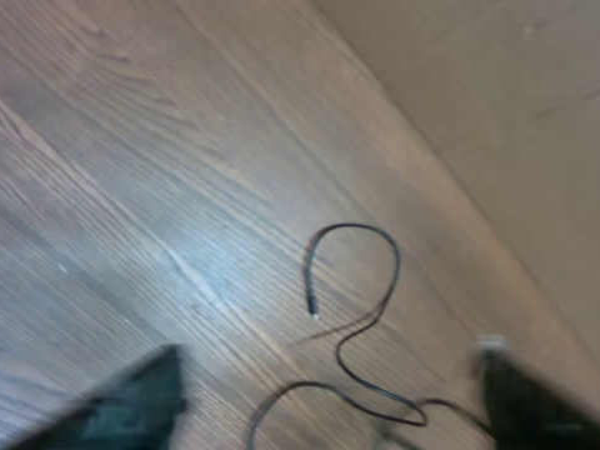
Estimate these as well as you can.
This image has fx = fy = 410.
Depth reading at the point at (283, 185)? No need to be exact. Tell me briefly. It's 52 centimetres away.
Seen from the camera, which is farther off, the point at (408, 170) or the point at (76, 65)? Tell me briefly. The point at (408, 170) sits farther back.
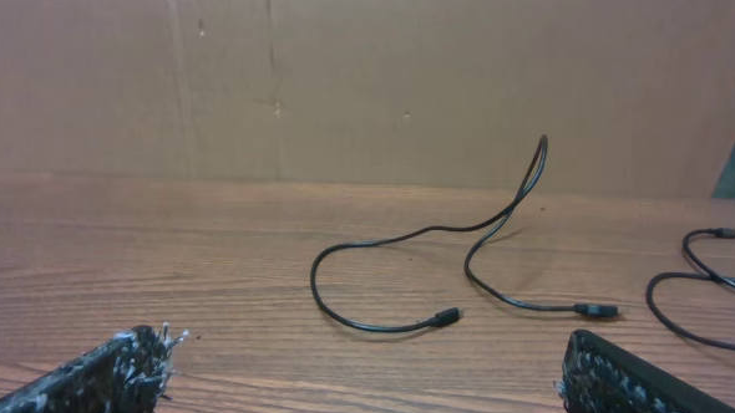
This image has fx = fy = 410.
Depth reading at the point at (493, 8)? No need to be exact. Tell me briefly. It's 52 centimetres away.
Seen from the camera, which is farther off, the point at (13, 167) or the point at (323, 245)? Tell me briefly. The point at (13, 167) sits farther back.
